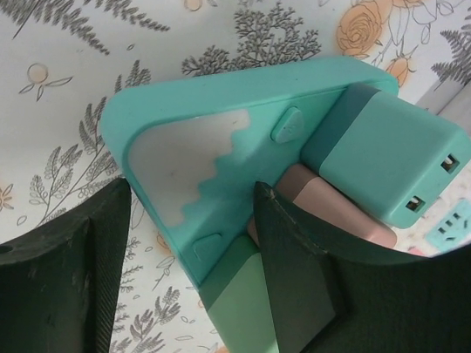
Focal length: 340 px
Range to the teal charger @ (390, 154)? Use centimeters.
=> About 12.2 centimeters.
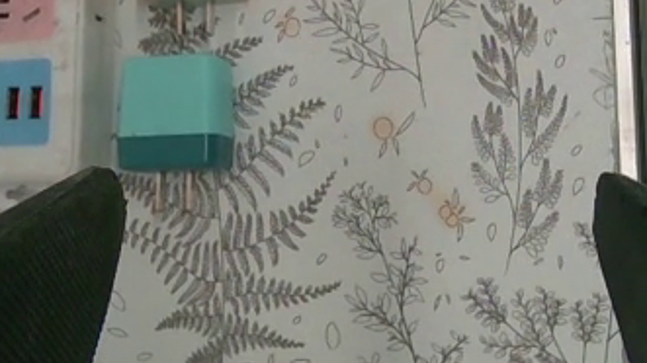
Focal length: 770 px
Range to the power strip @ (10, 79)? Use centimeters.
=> About 30.4 centimeters.
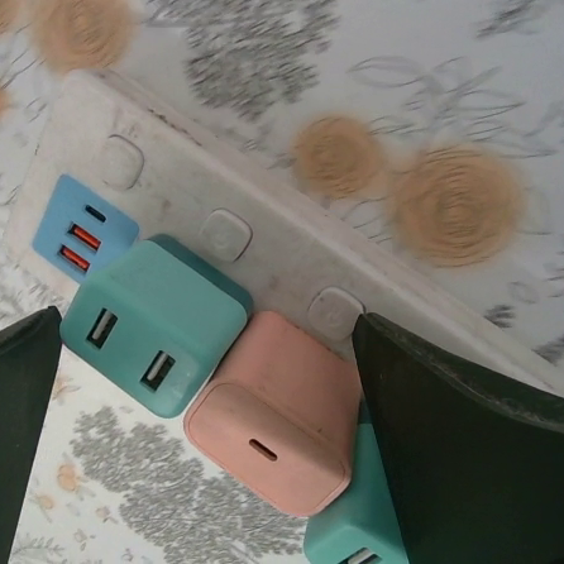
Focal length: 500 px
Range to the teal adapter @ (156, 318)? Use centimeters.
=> About 12.5 centimeters.
